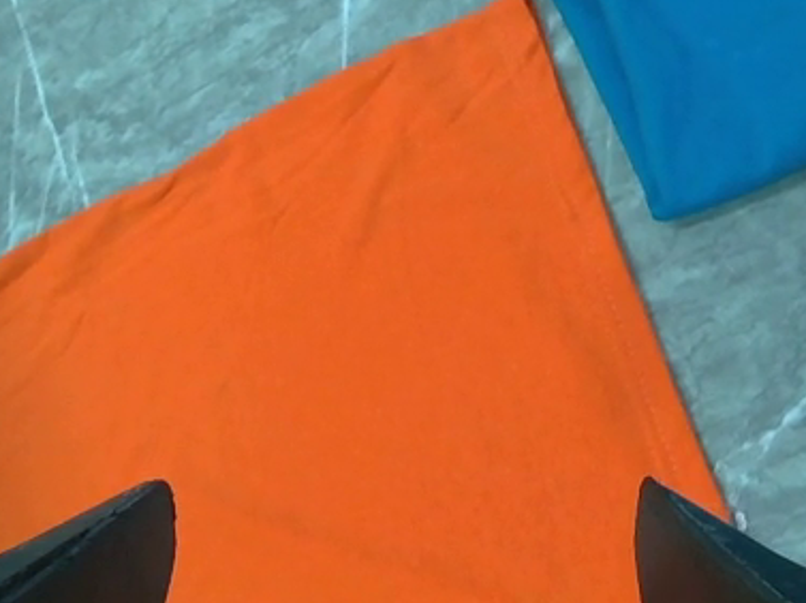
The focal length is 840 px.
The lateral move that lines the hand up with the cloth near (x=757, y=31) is 12cm right.
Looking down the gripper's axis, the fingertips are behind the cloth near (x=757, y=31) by 22cm.
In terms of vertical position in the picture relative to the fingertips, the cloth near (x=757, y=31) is further up.
